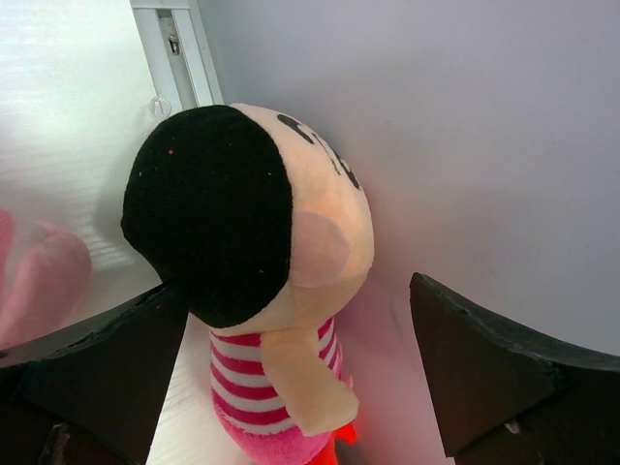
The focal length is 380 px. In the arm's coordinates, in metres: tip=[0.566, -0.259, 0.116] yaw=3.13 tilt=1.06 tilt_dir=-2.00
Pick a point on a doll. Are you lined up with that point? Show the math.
Doll: pixel (244, 208)
Where the gripper would land, going straight down: (298, 284)
Gap right in the picture ≈ -0.023 m
Gap up in the picture ≈ 0.029 m
Picture right, in the arm's axes = (cos(yaw), sin(yaw)) = (cos(3.13), sin(3.13)) = (-1.000, 0.012)
Picture up, in the arm's axes = (-sin(yaw), cos(yaw)) = (-0.012, -1.000)
Move = gap right × picture right + gap up × picture up = -0.023 × (-1.000, 0.012) + 0.029 × (-0.012, -1.000) = (0.023, -0.029) m
Target = tip + move = (0.566, -0.259) + (0.023, -0.029) = (0.589, -0.288) m
Distance to move = √(0.023² + (-0.029)²) = 0.037 m
Lined up (within 0.02 m)? 0.037 ≥ 0.02, so no
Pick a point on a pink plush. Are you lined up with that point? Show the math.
Pink plush: pixel (46, 268)
Where the gripper would land, going straight down: (298, 284)
Gap right in the picture ≈ -0.081 m
Gap up in the picture ≈ 0.008 m
Picture right, in the arm's axes = (cos(yaw), sin(yaw)) = (cos(3.13), sin(3.13)) = (-1.000, 0.012)
Picture up, in the arm's axes = (-sin(yaw), cos(yaw)) = (-0.012, -1.000)
Move = gap right × picture right + gap up × picture up = -0.081 × (-1.000, 0.012) + 0.008 × (-0.012, -1.000) = (0.081, -0.009) m
Target = tip + move = (0.566, -0.259) + (0.081, -0.009) = (0.647, -0.268) m
Distance to move = √(0.081² + (-0.009)²) = 0.081 m
Lined up (within 0.02 m)? 0.081 ≥ 0.02, so no
